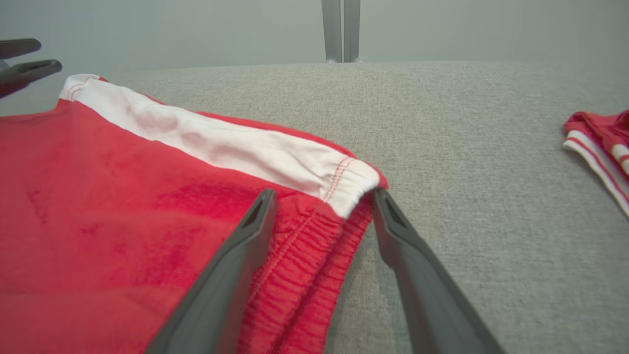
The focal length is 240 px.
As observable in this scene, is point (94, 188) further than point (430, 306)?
Yes

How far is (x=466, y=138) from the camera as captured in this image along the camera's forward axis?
0.162 meters

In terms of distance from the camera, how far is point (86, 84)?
0.218m

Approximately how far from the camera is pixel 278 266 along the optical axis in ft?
0.315

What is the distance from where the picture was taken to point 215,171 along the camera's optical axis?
0.444ft

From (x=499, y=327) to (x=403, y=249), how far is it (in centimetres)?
6.1

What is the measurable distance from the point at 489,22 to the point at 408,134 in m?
0.481

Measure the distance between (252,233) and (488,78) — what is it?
253 mm

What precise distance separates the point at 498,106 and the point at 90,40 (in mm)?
880

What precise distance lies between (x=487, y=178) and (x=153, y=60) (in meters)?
0.768

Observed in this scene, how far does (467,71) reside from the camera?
23.2cm

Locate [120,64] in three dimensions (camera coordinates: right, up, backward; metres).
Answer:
(-0.522, 0.305, -0.637)

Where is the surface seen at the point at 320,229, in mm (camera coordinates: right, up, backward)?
(3, -23, -103)

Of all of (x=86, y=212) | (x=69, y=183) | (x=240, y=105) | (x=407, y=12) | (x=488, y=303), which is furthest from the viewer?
(x=407, y=12)

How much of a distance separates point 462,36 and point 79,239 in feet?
2.103

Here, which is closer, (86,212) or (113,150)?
(86,212)

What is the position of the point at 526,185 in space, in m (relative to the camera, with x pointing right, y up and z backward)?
(0.122, -0.005, -0.134)

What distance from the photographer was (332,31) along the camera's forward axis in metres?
0.511

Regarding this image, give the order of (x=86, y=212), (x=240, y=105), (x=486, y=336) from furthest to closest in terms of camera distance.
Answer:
(x=240, y=105)
(x=86, y=212)
(x=486, y=336)

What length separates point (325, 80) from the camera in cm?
24.1

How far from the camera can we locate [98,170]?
15.1cm

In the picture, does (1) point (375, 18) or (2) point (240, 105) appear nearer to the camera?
(2) point (240, 105)

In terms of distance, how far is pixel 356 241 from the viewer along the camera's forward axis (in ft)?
0.350
